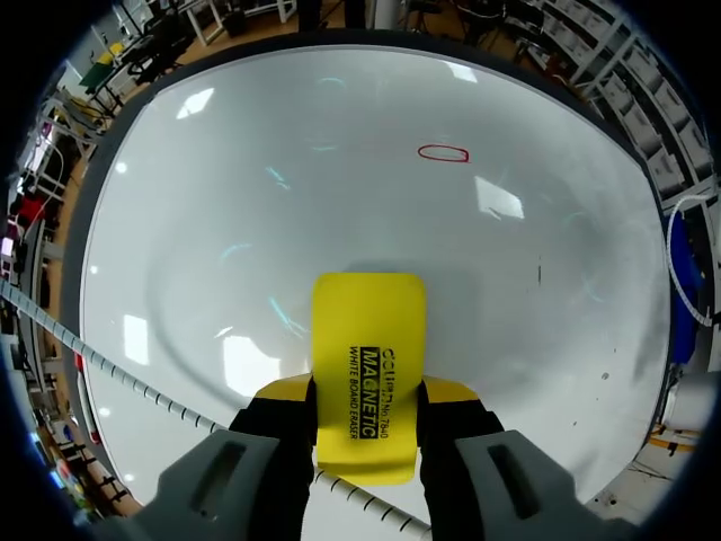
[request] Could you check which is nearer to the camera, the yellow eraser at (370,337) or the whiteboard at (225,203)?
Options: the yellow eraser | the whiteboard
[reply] the yellow eraser
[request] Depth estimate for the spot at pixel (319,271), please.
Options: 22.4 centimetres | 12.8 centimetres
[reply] 12.8 centimetres
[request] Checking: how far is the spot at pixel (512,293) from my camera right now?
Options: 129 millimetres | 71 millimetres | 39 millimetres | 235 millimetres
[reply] 129 millimetres
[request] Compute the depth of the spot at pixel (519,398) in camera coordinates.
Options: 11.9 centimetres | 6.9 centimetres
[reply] 11.9 centimetres
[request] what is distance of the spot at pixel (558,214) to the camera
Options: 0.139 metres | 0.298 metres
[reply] 0.139 metres
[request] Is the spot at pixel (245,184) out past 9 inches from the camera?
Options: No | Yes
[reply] No
